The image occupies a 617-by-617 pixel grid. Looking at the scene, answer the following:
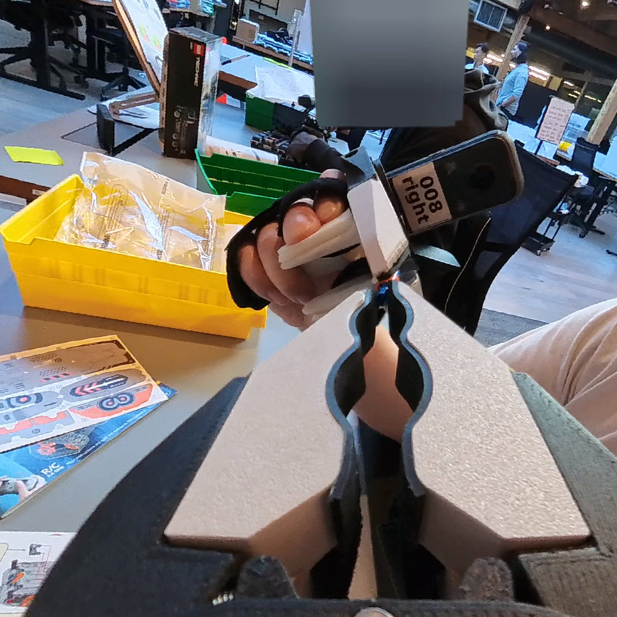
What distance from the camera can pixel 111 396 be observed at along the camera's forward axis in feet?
1.647

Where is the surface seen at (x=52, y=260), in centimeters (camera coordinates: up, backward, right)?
(5.2, -56.2, -28.0)

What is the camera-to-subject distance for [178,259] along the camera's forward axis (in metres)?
0.661

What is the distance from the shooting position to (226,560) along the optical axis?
0.063 metres

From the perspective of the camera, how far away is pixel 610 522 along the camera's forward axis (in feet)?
0.187

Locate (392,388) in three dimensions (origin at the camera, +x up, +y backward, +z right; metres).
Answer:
(-0.082, -0.432, 0.087)

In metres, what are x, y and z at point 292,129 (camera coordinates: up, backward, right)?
(0.592, -1.525, -0.033)

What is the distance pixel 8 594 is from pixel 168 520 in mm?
360

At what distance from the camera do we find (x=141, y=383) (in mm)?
528

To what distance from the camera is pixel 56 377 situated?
51.3 cm

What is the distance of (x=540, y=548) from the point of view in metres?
0.056

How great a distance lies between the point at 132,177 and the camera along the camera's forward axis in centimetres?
68.1

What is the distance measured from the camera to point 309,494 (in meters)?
0.070

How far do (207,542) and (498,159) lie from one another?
0.868 ft

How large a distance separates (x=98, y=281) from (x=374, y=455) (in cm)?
38.7
